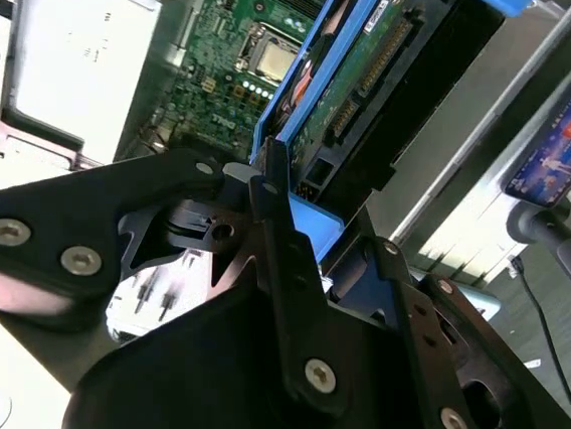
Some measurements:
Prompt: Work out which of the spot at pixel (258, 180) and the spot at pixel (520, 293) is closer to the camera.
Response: the spot at pixel (258, 180)

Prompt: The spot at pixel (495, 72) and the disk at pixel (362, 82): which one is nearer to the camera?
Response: the disk at pixel (362, 82)

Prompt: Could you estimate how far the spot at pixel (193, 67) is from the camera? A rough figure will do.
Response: 403 mm

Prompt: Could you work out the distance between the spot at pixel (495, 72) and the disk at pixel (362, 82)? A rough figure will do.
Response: 254 mm

